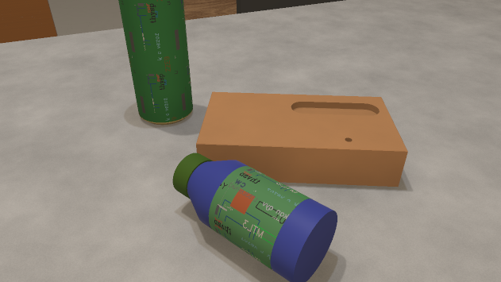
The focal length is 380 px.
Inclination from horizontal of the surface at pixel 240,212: 49°
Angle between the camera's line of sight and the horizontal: 34°
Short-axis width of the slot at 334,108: 21 millimetres
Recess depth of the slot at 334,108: 6 millimetres
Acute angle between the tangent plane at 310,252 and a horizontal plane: 90°
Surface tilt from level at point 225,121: 0°
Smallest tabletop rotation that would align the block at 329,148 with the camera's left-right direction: 3°
